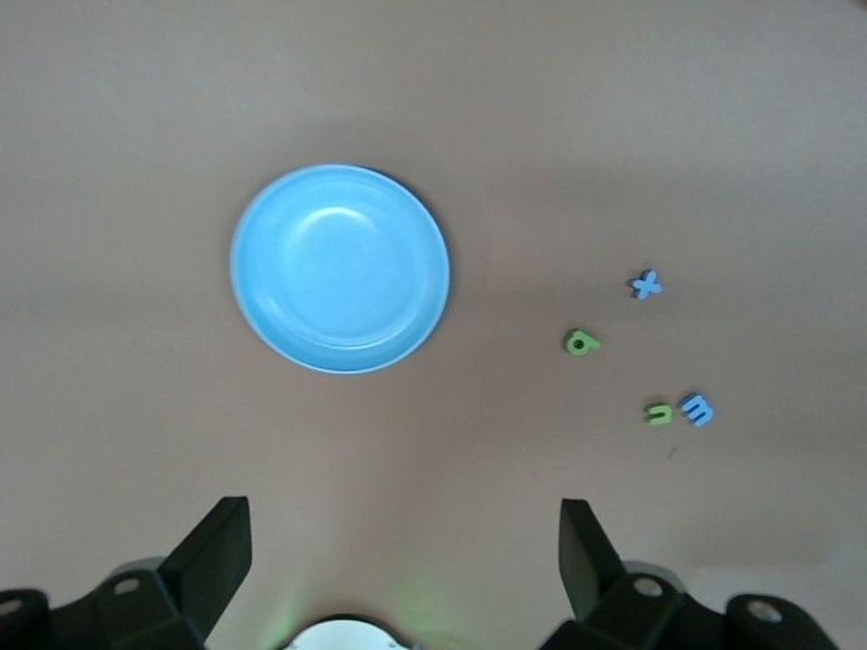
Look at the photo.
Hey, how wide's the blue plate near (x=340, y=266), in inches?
7.9in
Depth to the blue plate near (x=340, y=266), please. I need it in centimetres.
50.6cm
